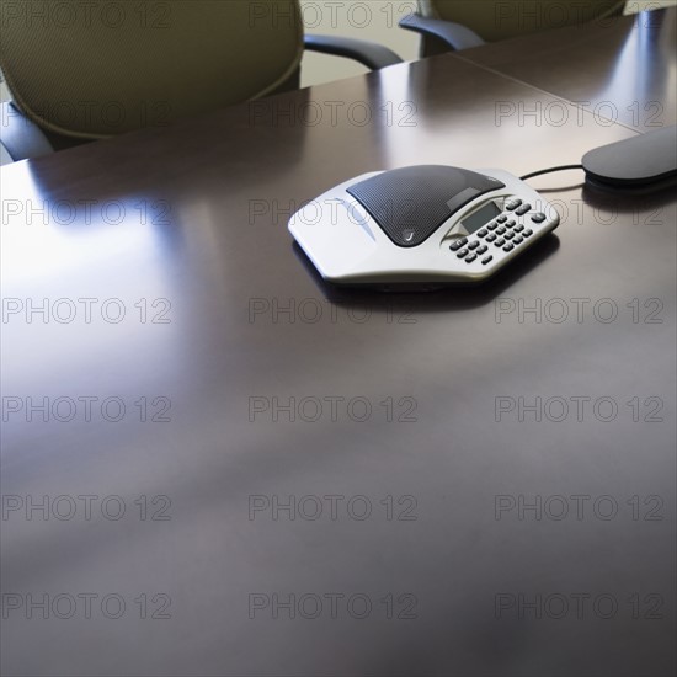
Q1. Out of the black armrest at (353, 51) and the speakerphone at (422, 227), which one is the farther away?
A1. The black armrest.

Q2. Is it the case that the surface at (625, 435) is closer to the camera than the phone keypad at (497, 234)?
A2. Yes.

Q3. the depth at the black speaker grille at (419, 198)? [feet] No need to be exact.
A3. 5 ft.

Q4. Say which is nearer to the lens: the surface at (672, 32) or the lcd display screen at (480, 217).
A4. The lcd display screen at (480, 217).

